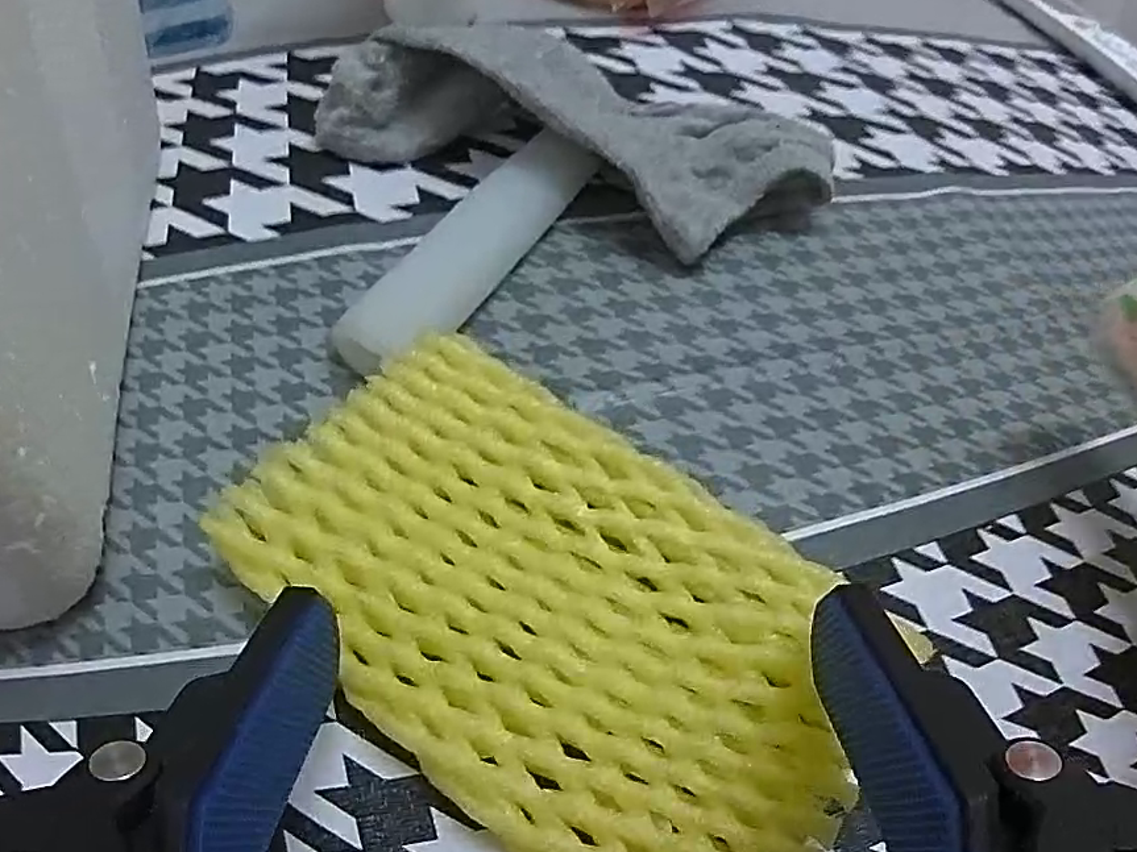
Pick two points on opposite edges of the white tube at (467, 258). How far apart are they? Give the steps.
Actual size ≈ 2.2 cm
Edges: (436, 226), (496, 289)
Apparent size = √((496 - 436)² + (289 - 226)²) = 87 px
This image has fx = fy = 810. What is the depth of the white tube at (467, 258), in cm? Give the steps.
Distance = focal length · actual size / apparent size = 810 · 2.2 / 87 = 20.5 cm
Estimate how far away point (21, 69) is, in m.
0.109
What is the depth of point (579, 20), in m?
0.311
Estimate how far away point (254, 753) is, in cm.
8.3
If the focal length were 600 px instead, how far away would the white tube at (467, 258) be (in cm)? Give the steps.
Distance = focal length · actual size / apparent size = 600 · 2.2 / 87 = 15.2 cm
